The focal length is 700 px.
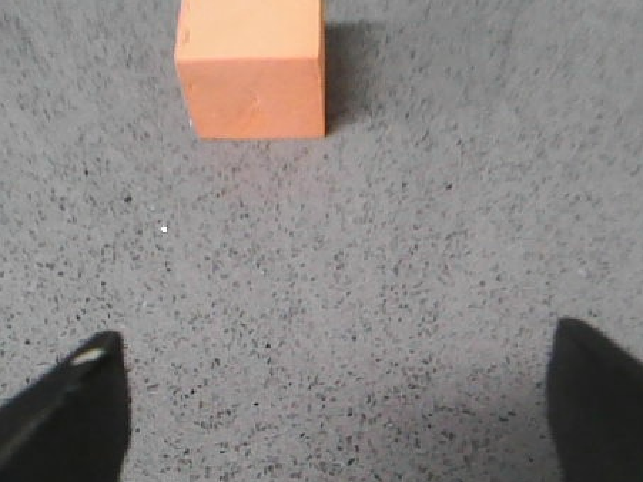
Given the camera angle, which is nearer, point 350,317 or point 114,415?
point 114,415

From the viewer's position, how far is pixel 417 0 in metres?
0.38

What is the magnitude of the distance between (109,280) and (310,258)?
0.09m

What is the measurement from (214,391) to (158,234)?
7.7 cm

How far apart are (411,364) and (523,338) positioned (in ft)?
0.15

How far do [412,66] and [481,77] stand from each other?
1.39 inches

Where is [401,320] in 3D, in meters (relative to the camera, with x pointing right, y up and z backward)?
(0.033, -0.033, -0.294)

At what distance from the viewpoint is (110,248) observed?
0.32m

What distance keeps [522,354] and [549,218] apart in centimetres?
6.5

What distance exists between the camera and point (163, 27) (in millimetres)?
378

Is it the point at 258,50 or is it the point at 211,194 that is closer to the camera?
the point at 258,50

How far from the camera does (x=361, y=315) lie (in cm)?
29.6

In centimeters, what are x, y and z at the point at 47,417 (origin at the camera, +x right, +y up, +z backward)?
(-3.3, -2.1, -8.8)

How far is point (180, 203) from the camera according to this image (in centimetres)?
32.6

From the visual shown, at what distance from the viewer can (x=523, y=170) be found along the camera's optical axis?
325mm

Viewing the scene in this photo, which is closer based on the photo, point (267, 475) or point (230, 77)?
point (267, 475)

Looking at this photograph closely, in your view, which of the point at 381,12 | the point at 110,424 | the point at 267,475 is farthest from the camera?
the point at 381,12

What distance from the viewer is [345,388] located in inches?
11.13

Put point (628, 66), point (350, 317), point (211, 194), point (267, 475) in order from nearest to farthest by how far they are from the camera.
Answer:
1. point (267, 475)
2. point (350, 317)
3. point (211, 194)
4. point (628, 66)

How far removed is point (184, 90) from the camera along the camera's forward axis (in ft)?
1.00

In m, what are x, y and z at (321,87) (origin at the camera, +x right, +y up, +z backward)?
(0.000, 0.068, -0.307)

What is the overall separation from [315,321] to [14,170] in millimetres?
165

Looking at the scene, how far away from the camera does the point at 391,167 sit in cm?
32.9
